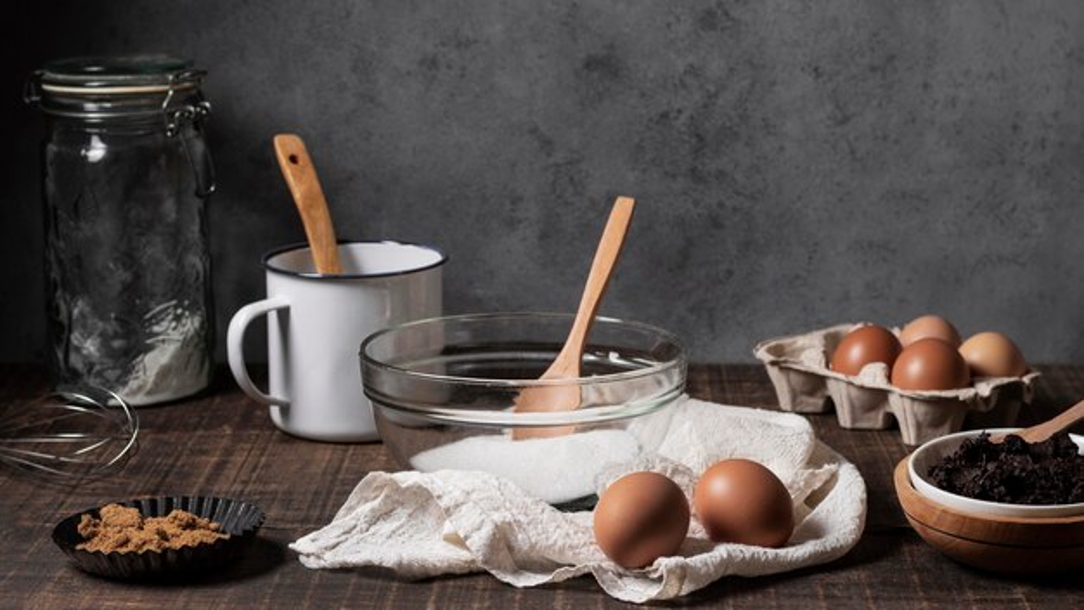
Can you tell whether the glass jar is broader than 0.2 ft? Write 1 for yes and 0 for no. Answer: 1
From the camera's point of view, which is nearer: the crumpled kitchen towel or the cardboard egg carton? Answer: The crumpled kitchen towel, it seems.
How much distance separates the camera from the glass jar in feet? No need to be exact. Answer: About 5 ft from the camera.
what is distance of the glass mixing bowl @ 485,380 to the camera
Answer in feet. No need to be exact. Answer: That's 4 ft.
